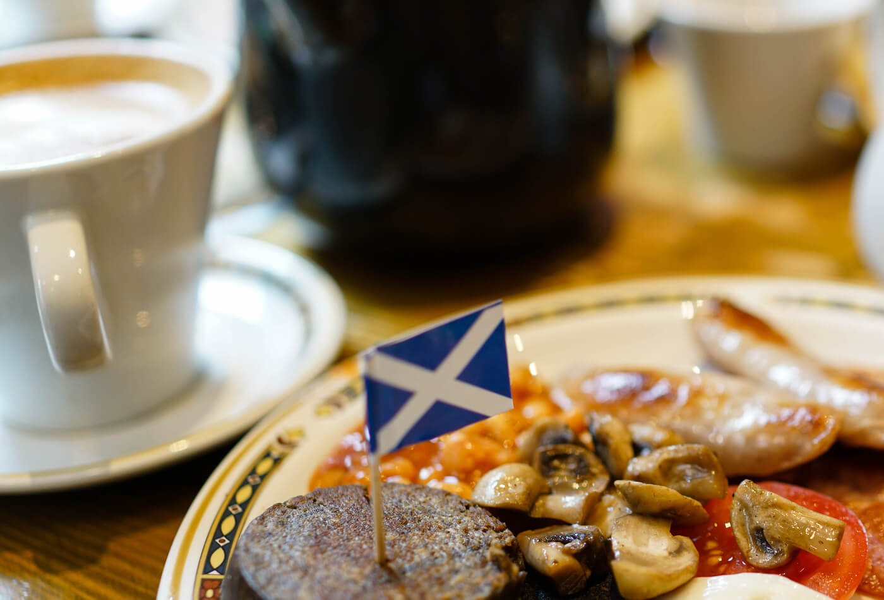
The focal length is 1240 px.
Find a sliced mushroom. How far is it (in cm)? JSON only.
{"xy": [780, 527], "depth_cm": 31.8}
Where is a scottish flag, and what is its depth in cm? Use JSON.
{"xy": [437, 380], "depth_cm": 30.5}
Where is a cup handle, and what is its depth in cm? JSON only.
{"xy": [66, 292], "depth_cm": 33.4}
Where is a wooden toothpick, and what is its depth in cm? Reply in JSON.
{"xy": [377, 509], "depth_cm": 29.3}
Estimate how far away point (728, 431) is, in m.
0.363
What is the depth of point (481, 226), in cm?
47.1
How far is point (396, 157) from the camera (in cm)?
44.7
